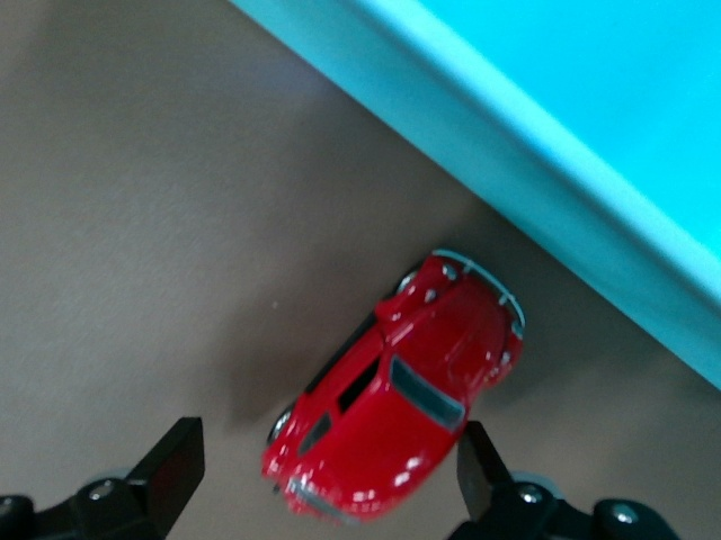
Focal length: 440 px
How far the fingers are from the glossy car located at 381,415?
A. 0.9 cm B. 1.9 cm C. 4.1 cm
C
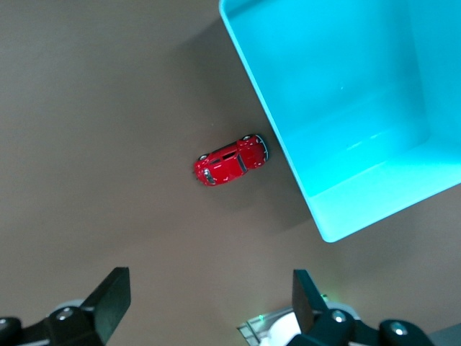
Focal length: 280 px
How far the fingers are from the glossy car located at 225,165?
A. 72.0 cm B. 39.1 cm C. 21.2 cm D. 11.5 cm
C
